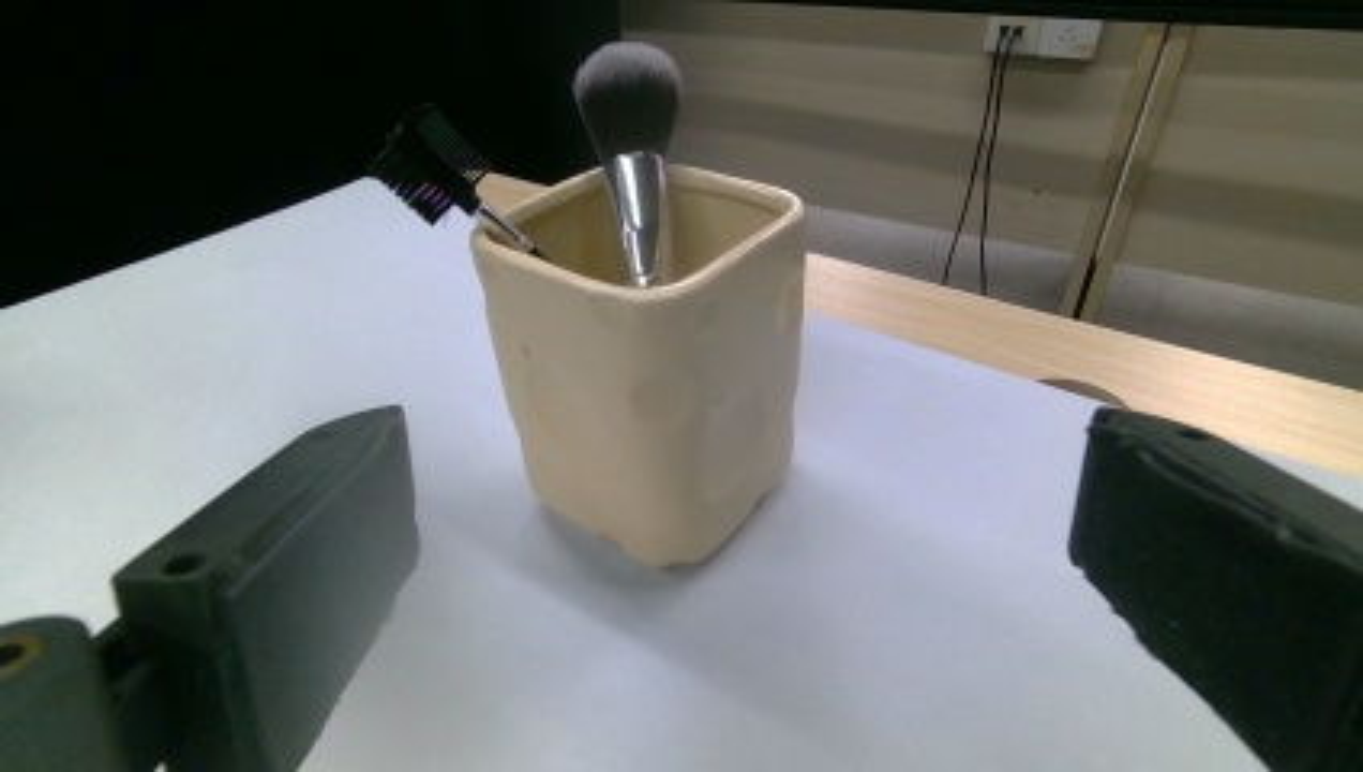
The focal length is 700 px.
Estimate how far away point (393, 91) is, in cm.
97.2
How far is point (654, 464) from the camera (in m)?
0.200
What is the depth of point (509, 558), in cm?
24.4
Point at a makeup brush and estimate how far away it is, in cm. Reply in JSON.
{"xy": [628, 110], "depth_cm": 22.3}
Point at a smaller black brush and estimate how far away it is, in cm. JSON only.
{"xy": [432, 162], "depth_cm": 19.3}
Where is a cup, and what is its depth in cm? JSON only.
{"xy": [650, 387], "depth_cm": 18.3}
